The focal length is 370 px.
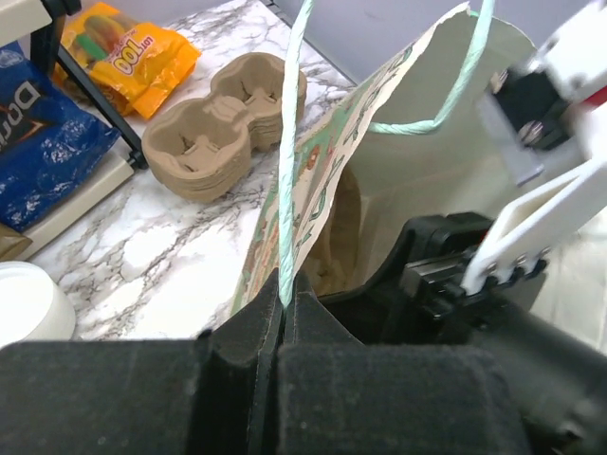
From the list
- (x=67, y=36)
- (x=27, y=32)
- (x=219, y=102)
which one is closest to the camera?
(x=27, y=32)

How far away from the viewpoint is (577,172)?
0.102 metres

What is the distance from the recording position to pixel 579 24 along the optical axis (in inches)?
3.73

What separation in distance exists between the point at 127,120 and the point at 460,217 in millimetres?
515

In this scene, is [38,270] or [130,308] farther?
[130,308]

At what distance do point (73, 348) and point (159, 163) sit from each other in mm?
391

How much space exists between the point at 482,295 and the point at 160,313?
0.361 m

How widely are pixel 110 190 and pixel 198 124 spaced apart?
13.5 centimetres

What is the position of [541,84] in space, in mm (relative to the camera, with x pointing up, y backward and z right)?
(42, -105, 67)

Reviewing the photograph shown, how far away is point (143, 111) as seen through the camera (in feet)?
1.667

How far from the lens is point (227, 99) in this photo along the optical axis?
0.440 m

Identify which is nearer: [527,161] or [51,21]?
[527,161]

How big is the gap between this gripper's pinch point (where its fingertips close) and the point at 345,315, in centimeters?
4.5

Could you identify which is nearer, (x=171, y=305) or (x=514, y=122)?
(x=514, y=122)

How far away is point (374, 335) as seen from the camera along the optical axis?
6.55 inches

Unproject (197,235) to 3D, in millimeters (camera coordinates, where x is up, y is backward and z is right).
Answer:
(-4, -449, -131)

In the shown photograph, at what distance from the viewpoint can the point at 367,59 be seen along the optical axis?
60.3 centimetres

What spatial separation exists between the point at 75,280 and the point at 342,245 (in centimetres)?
30.5

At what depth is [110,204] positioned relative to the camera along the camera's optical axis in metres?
0.462

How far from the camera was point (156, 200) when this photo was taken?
0.468 meters

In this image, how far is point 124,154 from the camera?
480 mm

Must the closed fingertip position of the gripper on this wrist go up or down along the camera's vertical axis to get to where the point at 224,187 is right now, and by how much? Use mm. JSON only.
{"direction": "up", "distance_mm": 70}

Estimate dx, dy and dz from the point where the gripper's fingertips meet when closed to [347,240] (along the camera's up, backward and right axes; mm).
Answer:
(11, -195, 45)

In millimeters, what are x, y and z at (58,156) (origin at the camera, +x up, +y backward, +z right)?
(81, -396, -267)

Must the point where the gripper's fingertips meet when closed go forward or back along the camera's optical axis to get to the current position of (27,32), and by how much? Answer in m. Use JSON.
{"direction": "forward", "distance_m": 0.138}

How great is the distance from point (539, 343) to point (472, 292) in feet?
0.086

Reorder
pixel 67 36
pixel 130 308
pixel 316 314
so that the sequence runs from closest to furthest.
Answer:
pixel 316 314, pixel 130 308, pixel 67 36
